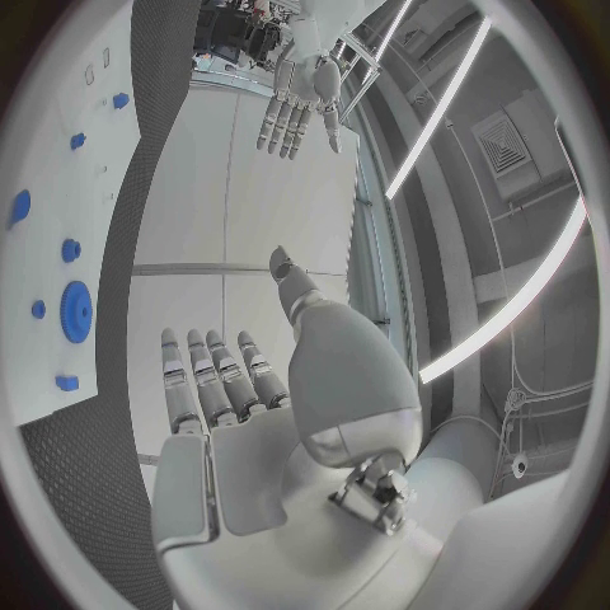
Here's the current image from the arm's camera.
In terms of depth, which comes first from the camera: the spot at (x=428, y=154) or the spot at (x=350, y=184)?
the spot at (x=350, y=184)

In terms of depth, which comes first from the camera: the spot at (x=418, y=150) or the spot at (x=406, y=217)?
the spot at (x=418, y=150)

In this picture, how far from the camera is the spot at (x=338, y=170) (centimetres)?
approx. 105.1 centimeters

